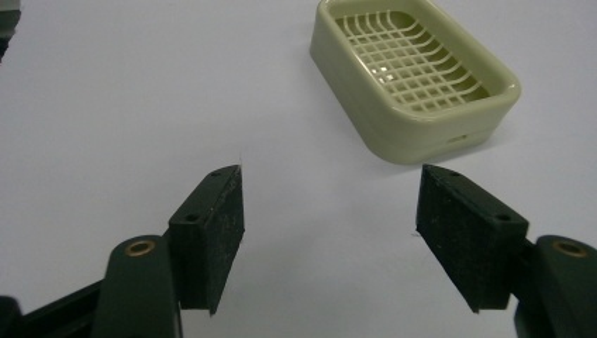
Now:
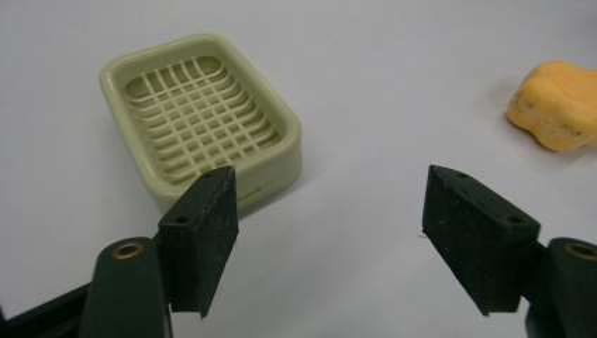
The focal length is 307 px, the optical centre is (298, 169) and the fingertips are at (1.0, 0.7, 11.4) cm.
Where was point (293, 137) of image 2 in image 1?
[510, 95]
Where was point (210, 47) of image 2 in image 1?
[406, 2]
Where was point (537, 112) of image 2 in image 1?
out of view
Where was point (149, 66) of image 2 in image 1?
[352, 10]
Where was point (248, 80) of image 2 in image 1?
[453, 37]
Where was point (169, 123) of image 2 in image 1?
[374, 63]
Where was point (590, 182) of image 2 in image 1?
out of view
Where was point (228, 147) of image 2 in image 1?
[434, 93]
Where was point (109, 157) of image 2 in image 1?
[310, 84]
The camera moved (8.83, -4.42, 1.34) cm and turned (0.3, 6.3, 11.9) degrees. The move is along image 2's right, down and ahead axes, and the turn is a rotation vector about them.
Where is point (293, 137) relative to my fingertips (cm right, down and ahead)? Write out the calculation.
Same point in image 1: (510, 95)
Lens distortion: small
Corrected for the turn = (510, 95) rotated by (-0.3, -6.3, -11.9) degrees = (446, 65)
Disparity in x = 446 - 293 = 153 px
Pixels from centre = 446 - 298 = 148 px
Depth = (focal length × move right - pixels from centre × move ahead) / disparity = (307 × 8.83 - 148 × 1.34) / 153 = (2710.81 - 198.32) / 153 = 2512.49 / 153 = 16.4 cm
Right of the camera = (x - centre x) × depth / focal length = (293 - 298) × 16.4 / 307 = -0.3 cm
Down from the camera = (y - centre y) × depth / focal length = (137 - 169) × 16.4 / 307 = -1.7 cm
From the fingertips = (right, down, depth) - fingertips = (-0.3, -1.7, 16.4) - (1.0, 0.7, 11.4) = (-1.3, -2.4, 5.0) cm
Is that point where the fingertips would close? no
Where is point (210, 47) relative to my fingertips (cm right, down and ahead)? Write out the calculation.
Same point in image 1: (406, 2)
Lens distortion: small
Corrected for the turn = (406, 2) rotated by (-0.3, -6.3, -11.9) degrees = (334, -6)
Disparity in x = 334 - 210 = 124 px
Pixels from centre = 334 - 298 = 36 px
Depth = (focal length × move right - pixels from centre × move ahead) / disparity = (307 × 8.83 - 36 × 1.34) / 124 = (2710.81 - 48.24) / 124 = 2662.57 / 124 = 21.5 cm
Right of the camera = (x - centre x) × depth / focal length = (210 - 298) × 21.5 / 307 = -6.2 cm
Down from the camera = (y - centre y) × depth / focal length = (47 - 169) × 21.5 / 307 = -8.5 cm
From the fingertips = (right, down, depth) - fingertips = (-6.2, -8.5, 21.5) - (1.0, 0.7, 11.4) = (-7.2, -9.2, 10.1) cm
Is that point where the fingertips would close? no
